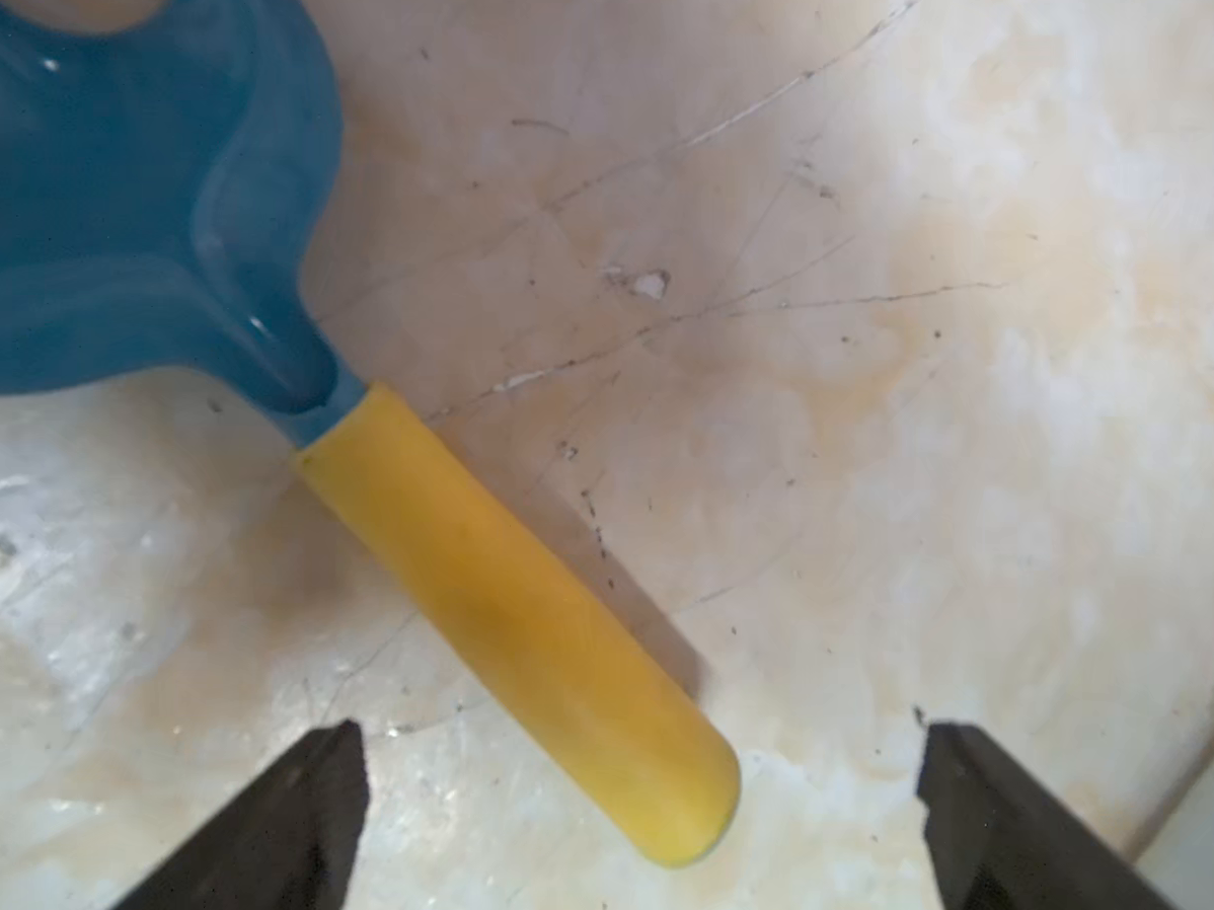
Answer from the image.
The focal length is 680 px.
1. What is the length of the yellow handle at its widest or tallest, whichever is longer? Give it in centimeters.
9.7 centimeters
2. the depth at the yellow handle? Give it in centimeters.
11.4 centimeters
